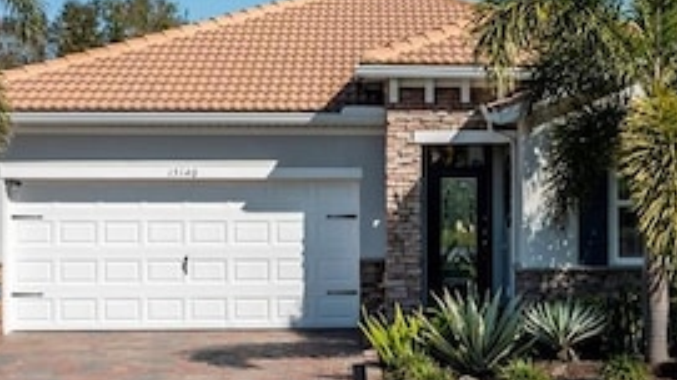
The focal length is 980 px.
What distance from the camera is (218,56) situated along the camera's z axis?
1659cm

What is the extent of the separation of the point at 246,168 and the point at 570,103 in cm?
562

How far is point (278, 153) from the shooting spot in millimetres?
14971

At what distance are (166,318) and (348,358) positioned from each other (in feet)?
12.1

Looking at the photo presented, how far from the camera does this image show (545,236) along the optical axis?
12.7 metres

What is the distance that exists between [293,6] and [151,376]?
907 centimetres

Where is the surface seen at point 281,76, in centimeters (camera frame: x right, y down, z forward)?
(-89, -182, 1584)

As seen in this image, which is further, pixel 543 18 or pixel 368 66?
pixel 368 66

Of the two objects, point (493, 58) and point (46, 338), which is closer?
point (493, 58)

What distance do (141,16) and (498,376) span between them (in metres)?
39.5

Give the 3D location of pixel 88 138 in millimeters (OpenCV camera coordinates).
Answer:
(-3677, -766, 15065)

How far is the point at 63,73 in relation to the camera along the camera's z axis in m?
15.9

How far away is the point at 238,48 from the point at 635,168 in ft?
30.7

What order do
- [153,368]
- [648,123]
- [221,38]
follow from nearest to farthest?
[648,123], [153,368], [221,38]

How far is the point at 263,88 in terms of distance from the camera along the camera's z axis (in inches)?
606

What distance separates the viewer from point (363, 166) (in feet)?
48.9

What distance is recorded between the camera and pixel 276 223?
15085mm

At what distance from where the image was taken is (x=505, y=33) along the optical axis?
32.5 feet

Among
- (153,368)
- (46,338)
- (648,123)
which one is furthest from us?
(46,338)

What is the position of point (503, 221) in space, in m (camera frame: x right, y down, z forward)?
(2.50, 0.47, 14.57)

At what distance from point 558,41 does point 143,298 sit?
7870 mm

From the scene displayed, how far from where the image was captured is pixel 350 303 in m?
15.0

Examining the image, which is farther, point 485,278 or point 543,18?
point 485,278
